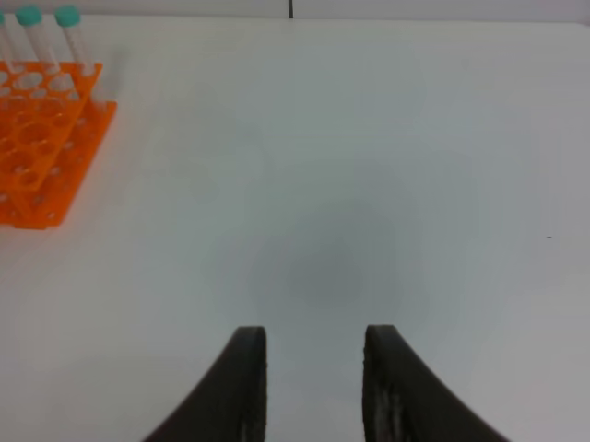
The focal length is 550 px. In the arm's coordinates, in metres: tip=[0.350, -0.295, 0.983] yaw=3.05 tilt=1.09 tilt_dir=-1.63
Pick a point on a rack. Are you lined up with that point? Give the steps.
Rack: pixel (37, 157)
Going straight down, the gripper lands: below the image
Gap right in the image ~ -0.210 m
Gap up in the image ~ 0.264 m
Image right, in the arm's axes = (cos(yaw), sin(yaw)) = (cos(3.05), sin(3.05)) = (-0.996, 0.091)
Image up, in the arm's axes = (-sin(yaw), cos(yaw)) = (-0.091, -0.996)
Move = gap right * image right + gap up * image up = -0.210 * (-0.996, 0.091) + 0.264 * (-0.091, -0.996) = (0.185, -0.282) m
Goal = tip + move = (0.350, -0.295) + (0.185, -0.282) = (0.535, -0.577) m
Length of the move = sqrt(0.185**2 + (-0.282)**2) = 0.337 m
Lined up (within 0.02 m)? 0.337 >= 0.02, so no
